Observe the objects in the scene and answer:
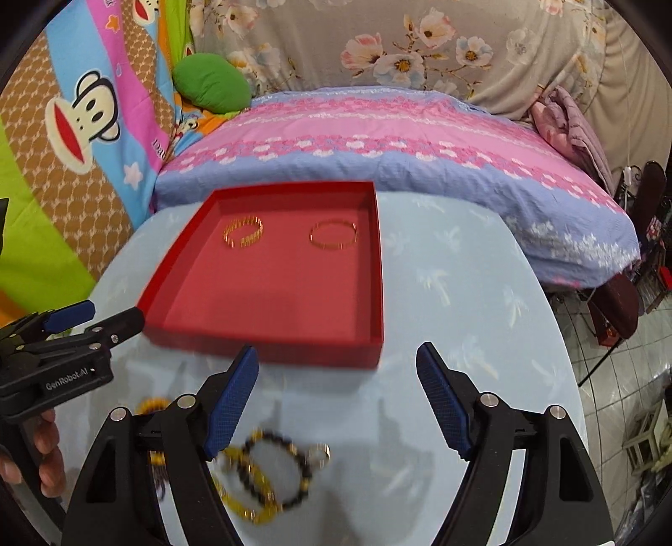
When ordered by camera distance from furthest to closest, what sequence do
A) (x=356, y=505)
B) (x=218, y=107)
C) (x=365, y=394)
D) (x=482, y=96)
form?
(x=482, y=96)
(x=218, y=107)
(x=365, y=394)
(x=356, y=505)

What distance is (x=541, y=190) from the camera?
1.230 ft

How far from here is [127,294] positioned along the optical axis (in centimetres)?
28.2

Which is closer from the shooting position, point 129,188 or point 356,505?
point 356,505

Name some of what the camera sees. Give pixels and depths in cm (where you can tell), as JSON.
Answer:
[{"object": "thin gold bangle", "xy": [334, 235]}, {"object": "red tray", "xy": [269, 347], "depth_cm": 18.8}, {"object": "twisted open gold bangle", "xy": [244, 232]}, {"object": "black bead bracelet", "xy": [279, 473]}, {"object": "round table", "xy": [475, 294], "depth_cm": 25.6}]

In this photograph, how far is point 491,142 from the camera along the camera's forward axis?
0.54 meters

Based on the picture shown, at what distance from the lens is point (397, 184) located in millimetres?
416

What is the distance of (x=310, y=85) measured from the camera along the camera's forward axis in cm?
90.3

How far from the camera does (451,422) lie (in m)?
0.07

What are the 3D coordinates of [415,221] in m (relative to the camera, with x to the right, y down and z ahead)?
(0.108, -0.085, 0.342)

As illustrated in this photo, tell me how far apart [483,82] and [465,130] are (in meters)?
0.53

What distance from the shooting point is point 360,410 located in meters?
0.19

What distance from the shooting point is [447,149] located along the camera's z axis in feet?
1.53

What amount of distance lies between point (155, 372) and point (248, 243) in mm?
198

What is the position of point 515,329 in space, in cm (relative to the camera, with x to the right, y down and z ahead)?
(18.7, 4.9, 22.3)

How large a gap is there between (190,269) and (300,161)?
10.40 inches

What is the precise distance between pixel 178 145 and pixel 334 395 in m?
0.70

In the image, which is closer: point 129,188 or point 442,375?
point 442,375
